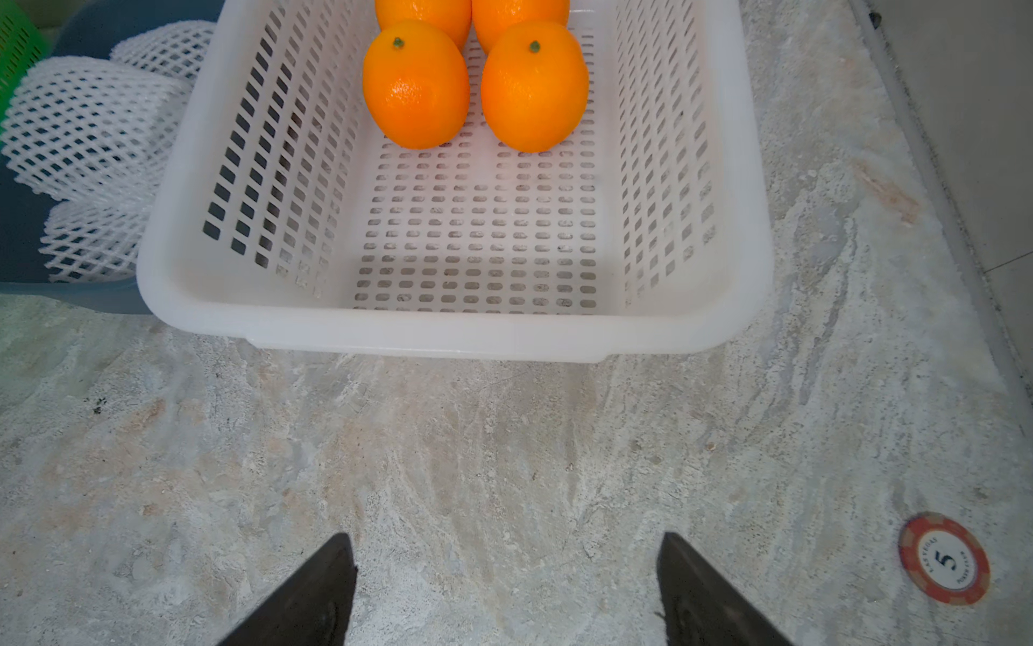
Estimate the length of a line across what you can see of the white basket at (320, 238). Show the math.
True size ≈ 26.6 cm
Opposite edges: (164, 180), (763, 180)
Apparent size = 763 − 164 = 599 px
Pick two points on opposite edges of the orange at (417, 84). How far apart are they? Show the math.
True size ≈ 7.3 cm
Opposite edges: (362, 84), (469, 84)
Apparent size = 469 − 362 = 107 px
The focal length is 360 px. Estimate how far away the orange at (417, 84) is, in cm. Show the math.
Depth = focal length × true size / apparent size = 360 × 7.3 / 107 = 24.6 cm
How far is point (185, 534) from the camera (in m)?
0.23
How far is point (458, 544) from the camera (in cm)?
21.8
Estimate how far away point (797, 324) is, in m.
0.24
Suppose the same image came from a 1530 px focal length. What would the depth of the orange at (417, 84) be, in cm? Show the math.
Depth = focal length × true size / apparent size = 1530 × 7.3 / 107 = 104.4 cm
